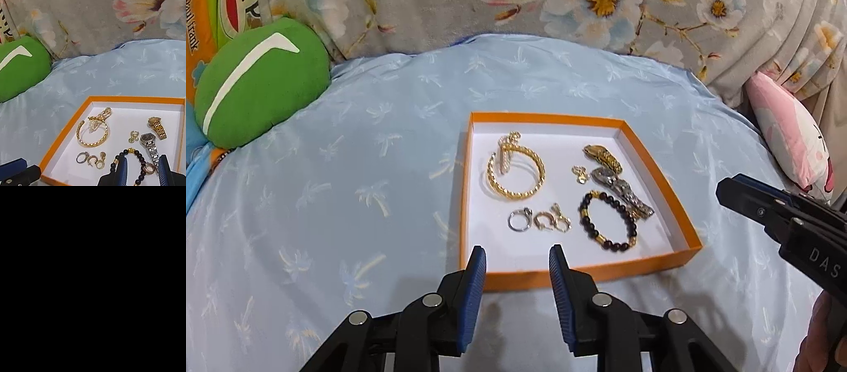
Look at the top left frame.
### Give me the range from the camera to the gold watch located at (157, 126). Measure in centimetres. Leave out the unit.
26.0

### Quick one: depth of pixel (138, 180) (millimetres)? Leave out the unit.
194

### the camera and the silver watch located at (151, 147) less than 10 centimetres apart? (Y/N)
N.

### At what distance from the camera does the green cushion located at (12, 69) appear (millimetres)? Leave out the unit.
654

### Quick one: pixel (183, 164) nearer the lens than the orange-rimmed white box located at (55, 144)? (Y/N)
Y.

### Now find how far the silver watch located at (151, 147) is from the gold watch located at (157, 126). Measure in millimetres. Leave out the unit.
46

